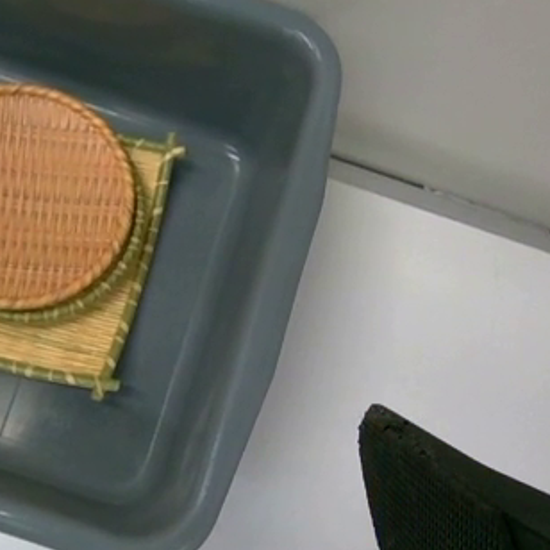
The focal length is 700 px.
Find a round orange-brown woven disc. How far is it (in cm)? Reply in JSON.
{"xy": [13, 193], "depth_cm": 54.1}
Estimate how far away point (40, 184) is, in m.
0.544
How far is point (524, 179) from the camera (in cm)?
56.8
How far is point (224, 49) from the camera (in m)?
0.497
